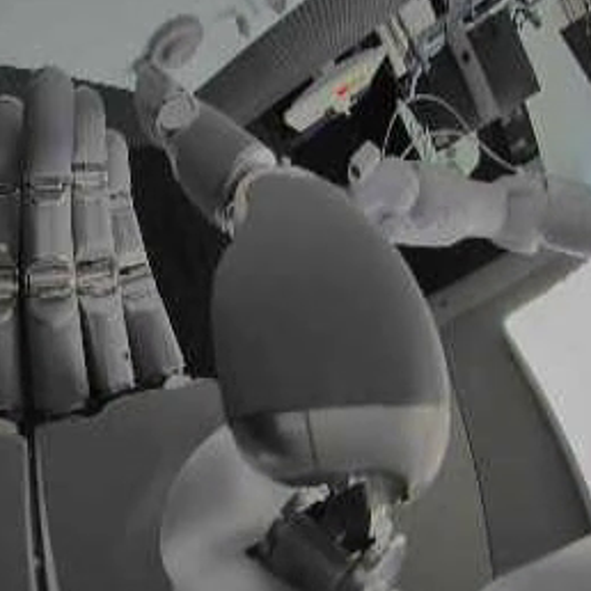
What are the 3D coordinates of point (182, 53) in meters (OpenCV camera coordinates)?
(-0.101, -0.186, 0.240)

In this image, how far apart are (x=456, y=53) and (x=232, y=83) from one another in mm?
1086

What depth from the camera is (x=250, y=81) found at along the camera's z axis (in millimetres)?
507

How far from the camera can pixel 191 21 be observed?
0.222m

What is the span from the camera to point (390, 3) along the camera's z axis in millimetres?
535

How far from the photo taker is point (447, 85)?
114.5 cm

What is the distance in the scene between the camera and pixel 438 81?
1.160 metres

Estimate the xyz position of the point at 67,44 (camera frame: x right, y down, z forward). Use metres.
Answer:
(-0.166, -0.150, 0.151)

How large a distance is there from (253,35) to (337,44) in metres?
0.344

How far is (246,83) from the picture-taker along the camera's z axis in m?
0.499

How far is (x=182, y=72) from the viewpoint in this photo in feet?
1.010

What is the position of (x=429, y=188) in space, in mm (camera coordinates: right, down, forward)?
(221, -123, 476)

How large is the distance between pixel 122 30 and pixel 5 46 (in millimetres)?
102

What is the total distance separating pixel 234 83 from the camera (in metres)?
0.469

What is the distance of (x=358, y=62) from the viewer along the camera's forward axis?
1314 mm

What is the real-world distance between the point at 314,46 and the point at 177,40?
394mm
